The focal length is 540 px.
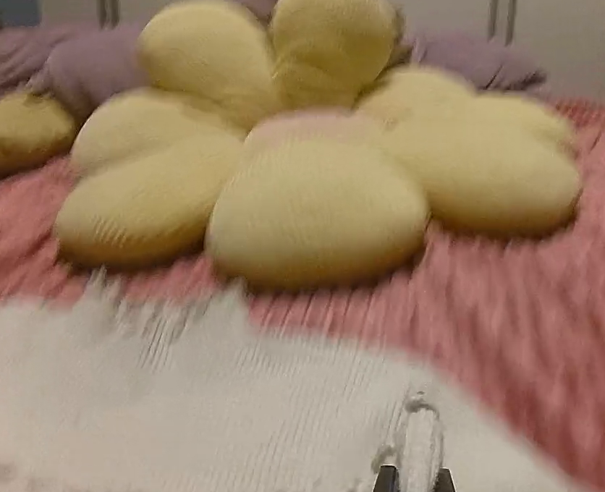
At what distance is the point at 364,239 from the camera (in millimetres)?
343

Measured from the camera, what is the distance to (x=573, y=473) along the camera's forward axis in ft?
0.632

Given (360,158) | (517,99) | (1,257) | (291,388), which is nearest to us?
(291,388)

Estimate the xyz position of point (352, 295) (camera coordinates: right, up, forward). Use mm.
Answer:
(32, -31, 340)

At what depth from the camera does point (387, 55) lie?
2.144ft

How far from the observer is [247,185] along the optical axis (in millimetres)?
395

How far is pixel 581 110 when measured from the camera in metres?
0.752

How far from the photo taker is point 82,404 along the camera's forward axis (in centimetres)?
26.8

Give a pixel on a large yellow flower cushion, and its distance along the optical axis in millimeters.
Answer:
(319, 153), 408 millimeters

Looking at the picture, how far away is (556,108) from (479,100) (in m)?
0.321

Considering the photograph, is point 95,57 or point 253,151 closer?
point 253,151

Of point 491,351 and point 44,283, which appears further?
point 44,283

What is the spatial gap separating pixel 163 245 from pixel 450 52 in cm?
76.7

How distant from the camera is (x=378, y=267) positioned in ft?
1.144

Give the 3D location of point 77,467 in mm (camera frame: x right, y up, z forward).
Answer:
(-112, -98, 226)

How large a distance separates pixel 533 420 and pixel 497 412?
1.8 cm

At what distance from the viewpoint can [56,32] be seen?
101.7cm

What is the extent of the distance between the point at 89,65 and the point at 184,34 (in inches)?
8.60
